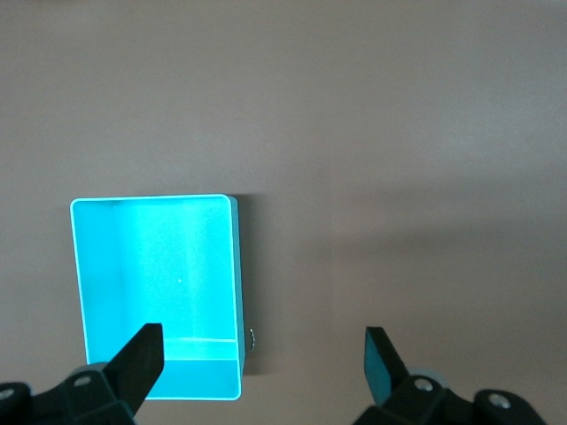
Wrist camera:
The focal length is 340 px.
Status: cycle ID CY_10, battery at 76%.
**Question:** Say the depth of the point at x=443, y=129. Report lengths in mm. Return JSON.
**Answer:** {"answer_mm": 571}

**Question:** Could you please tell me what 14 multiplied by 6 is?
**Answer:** 14 multiplied by 6 is 84.

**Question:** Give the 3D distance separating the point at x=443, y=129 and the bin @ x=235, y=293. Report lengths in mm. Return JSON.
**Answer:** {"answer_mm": 435}

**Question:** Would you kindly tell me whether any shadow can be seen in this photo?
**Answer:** Yes, a shadow can be seen.

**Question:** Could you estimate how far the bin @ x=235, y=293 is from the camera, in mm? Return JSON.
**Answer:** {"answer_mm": 539}

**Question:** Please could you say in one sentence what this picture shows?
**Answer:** The picture shows an empty cyan bin on a smooth greyish surface, with two black gripper fingers at the bottom of the view.

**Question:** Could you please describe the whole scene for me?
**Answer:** An open, bright cyan bin with nothing in it sits on a plain greyish surface, left of centre. Two black gripper fingers reach in from the bottom corners, and the one on the left overlaps the bin's lower edge. The rest of the surface looks mostly bare, with soft shadows and reflections.

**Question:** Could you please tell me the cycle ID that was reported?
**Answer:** The cycle ID is CY_10.

